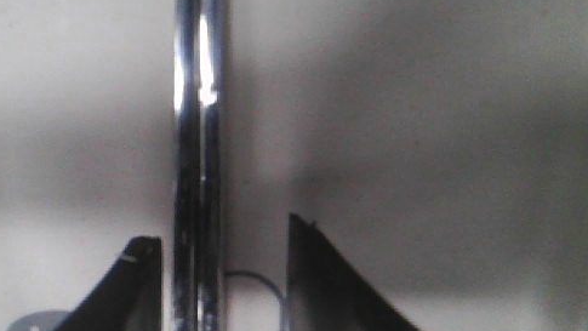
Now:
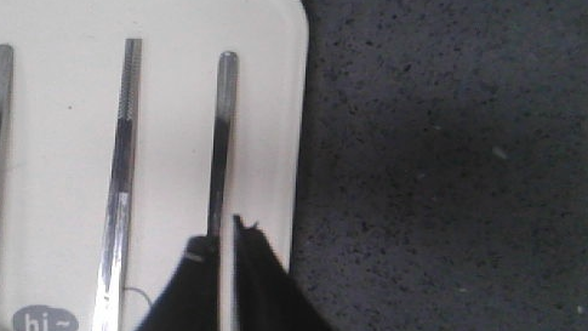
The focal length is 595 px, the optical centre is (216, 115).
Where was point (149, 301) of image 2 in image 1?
[280, 295]
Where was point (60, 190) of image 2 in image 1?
[57, 86]
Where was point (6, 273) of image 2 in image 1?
out of view
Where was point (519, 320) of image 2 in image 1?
out of view
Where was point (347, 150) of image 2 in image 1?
out of view
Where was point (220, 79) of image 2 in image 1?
out of view
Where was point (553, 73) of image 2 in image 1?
out of view
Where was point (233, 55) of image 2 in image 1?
out of view
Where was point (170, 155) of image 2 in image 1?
out of view
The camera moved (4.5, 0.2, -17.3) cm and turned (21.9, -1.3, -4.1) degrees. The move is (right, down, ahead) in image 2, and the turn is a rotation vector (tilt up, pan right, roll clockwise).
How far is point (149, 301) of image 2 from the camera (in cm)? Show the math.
Match in image 1: (280, 295)
Lens distortion: small
Corrected for the turn = (280, 295) rotated by (-21.9, 1.3, 4.1) degrees = (285, 599)
Disparity in y = 599 - 301 = 298 px
Pixels from centre = 599 - 115 = 484 px
Depth = (focal length × move down - pixels from centre × move ahead) / disparity = (595 × 0.2 - 484 × (-17.3)) / 298 = (119 - (-8373.2)) / 298 = 8492.2 / 298 = 28.5 cm
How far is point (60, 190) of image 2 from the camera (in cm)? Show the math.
Match in image 1: (57, 86)
Lens distortion: small
Corrected for the turn = (57, 86) rotated by (-21.9, 1.3, 4.1) degrees = (58, 309)
Disparity in y = 309 - 190 = 119 px
Pixels from centre = 309 - 115 = 194 px
Depth = (focal length × move down - pixels from centre × move ahead) / disparity = (595 × 0.2 - 194 × (-17.3)) / 119 = (119 - (-3356.2)) / 119 = 3475.2 / 119 = 29.2 cm
